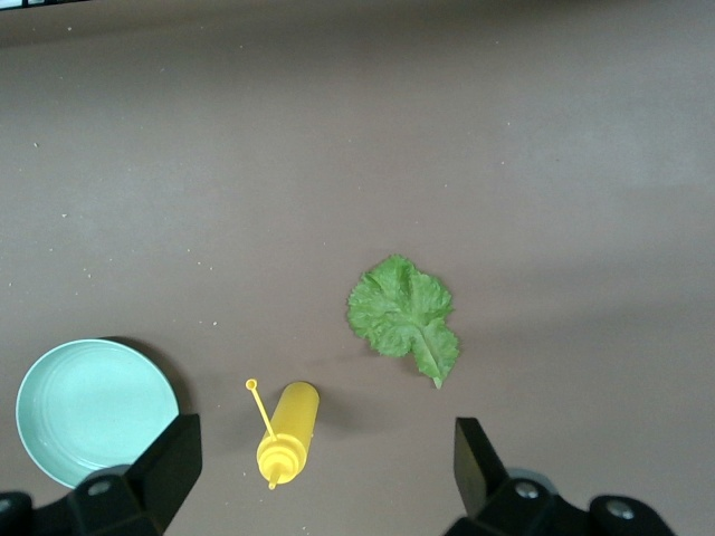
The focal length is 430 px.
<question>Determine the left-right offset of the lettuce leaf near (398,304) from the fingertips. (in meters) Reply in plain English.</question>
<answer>The sideways correction needed to align the end effector with the lettuce leaf near (398,304) is 0.059 meters to the right.</answer>
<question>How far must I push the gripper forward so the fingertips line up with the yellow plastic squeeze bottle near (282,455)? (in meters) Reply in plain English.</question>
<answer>Moving straight along its axis, the tool tip reaches the level of the yellow plastic squeeze bottle near (282,455) after 0.217 meters.</answer>
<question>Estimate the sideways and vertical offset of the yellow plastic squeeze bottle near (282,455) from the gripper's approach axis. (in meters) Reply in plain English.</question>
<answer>The alignment correction needed for the yellow plastic squeeze bottle near (282,455) in the tool frame is 0.059 meters to the left and 0.136 meters down.</answer>
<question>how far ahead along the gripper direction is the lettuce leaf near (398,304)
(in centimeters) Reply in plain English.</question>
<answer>Ignoring sideways offset, the lettuce leaf near (398,304) is ahead of the fingertips along the gripper's axis by 35.5 centimeters.</answer>
